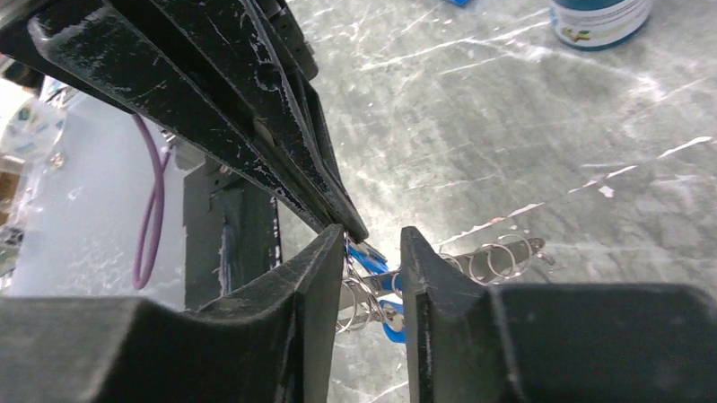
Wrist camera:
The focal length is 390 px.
Q1. What's the horizontal offset of the jar at 600,1 from the tool tip in this view (centimeters)?
A1. 13.5 cm to the right.

Q2. What's the approach-axis offset to the jar at 600,1 from the fingertips (centimeters)?
A2. 15.6 cm.

